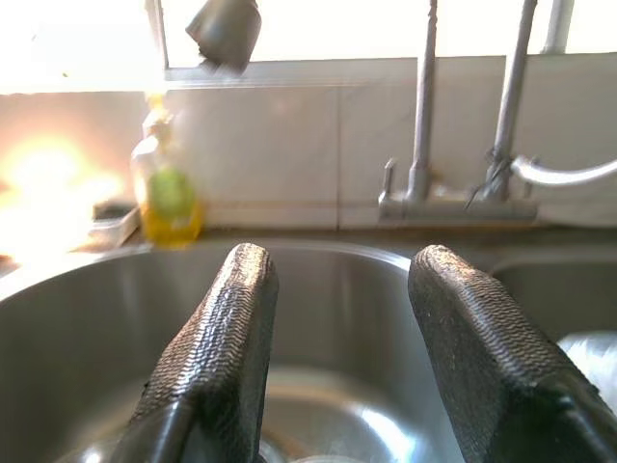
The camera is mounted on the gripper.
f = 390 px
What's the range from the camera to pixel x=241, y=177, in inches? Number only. 20
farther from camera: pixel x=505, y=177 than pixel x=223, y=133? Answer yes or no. no
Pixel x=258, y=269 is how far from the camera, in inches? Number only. 3
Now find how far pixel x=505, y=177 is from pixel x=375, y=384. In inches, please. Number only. 11
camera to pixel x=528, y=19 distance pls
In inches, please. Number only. 14
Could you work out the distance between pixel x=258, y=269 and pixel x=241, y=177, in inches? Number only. 17
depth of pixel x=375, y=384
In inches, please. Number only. 18
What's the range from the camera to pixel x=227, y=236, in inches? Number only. 20
